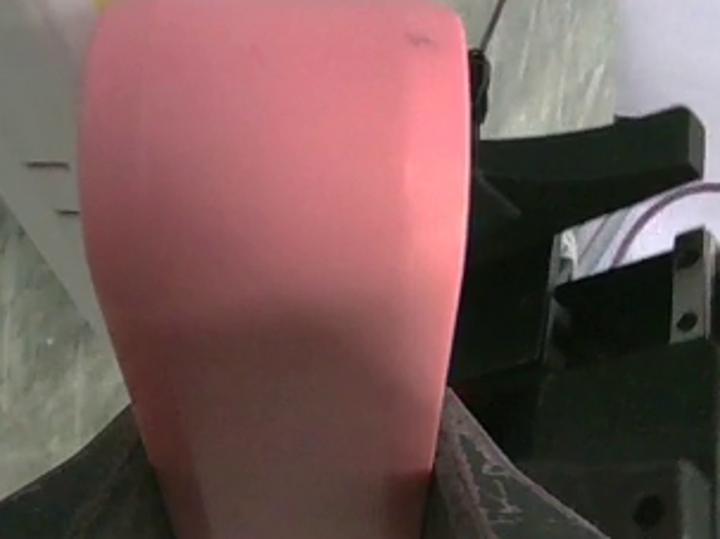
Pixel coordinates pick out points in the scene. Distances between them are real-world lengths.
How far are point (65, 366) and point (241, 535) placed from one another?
0.642ft

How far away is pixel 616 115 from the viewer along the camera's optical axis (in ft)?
2.77

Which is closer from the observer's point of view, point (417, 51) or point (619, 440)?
point (417, 51)

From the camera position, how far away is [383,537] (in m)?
0.12

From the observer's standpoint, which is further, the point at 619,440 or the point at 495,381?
the point at 495,381

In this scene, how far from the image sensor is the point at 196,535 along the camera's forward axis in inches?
4.78

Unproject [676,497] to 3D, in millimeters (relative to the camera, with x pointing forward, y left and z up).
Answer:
(211, -65, -47)

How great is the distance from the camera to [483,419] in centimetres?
28.8

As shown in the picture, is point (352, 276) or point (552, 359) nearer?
point (352, 276)

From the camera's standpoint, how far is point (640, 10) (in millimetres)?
790

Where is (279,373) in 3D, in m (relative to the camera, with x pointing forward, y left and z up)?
(0.098, 0.008, -0.010)

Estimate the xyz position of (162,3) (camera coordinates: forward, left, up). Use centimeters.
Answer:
(8.7, 1.7, 2.2)

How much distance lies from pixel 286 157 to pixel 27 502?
0.136ft

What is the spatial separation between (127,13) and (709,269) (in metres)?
0.21

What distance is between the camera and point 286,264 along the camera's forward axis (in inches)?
3.46

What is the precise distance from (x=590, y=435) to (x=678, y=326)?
38 millimetres

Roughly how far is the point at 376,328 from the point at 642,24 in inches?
29.91

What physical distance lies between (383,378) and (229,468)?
22mm

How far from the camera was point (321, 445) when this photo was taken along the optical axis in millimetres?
107

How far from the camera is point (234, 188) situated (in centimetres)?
8.4

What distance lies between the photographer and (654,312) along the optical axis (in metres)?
0.28

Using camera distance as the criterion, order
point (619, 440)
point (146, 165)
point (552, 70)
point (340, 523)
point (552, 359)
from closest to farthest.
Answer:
point (146, 165) < point (340, 523) < point (619, 440) < point (552, 359) < point (552, 70)

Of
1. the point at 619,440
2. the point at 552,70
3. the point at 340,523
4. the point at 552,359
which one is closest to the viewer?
the point at 340,523
